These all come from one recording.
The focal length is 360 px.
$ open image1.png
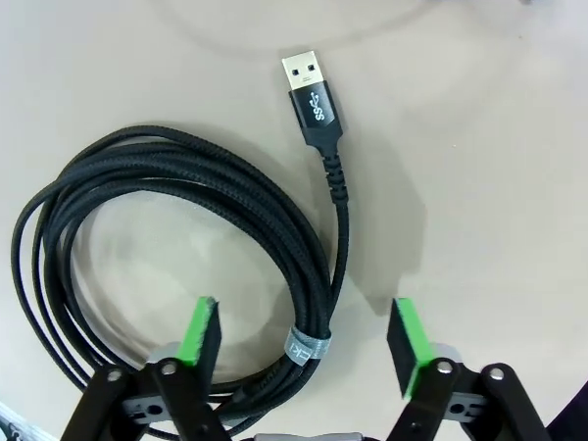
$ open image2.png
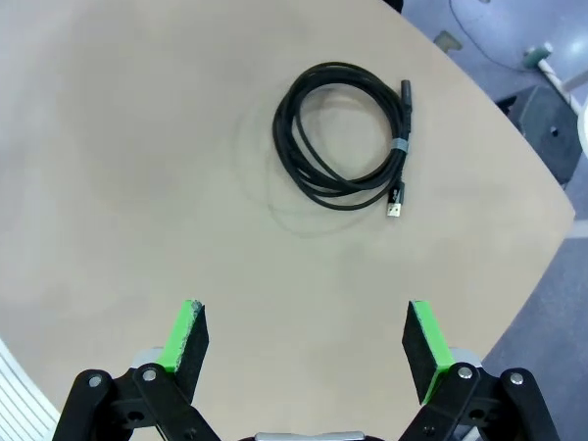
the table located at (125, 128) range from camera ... 32.6 centimeters
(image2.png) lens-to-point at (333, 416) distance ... 31.5 centimeters
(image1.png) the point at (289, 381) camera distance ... 14.9 centimeters
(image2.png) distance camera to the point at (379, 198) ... 33.2 centimeters
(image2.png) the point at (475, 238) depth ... 33.4 centimeters
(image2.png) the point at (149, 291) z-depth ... 31.6 centimeters
